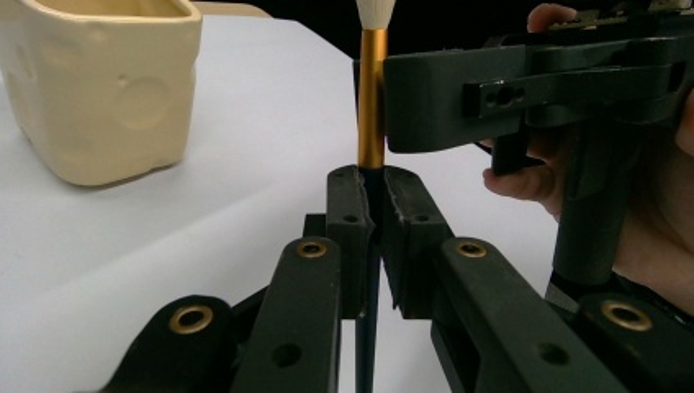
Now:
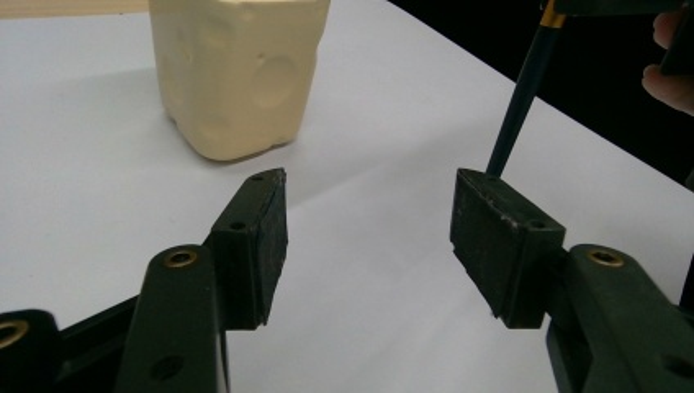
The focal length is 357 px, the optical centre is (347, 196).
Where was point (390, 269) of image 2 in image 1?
hidden
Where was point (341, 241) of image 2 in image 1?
[224, 266]
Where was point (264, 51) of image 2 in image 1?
[125, 73]
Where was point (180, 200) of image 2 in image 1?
[33, 232]
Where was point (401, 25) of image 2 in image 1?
[308, 45]
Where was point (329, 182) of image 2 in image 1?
[216, 205]
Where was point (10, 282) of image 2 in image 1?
out of view
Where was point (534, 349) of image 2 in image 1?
[414, 358]
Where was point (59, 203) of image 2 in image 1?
out of view
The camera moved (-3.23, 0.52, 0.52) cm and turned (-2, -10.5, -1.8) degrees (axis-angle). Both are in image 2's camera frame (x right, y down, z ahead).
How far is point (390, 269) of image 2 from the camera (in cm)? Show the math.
Match in image 1: hidden, so can't triangulate
Depth by eye: about 22.2 cm
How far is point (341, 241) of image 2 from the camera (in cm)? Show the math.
Match in image 1: (224, 266)
Lens distortion: small
Corrected for the turn = (224, 266) rotated by (2, 10.5, 1.8) degrees = (292, 248)
Shift in x = 292 - 341 = -49 px
Pixels from centre = 292 - 347 = -55 px
Depth = (focal length * move right - pixels from centre * move ahead) / shift = (357 * (-3.23) - (-55) * 0.52) / (-49) = (-1153.11 - (-28.6)) / (-49) = -1124.51 / (-49) = 22.9 cm
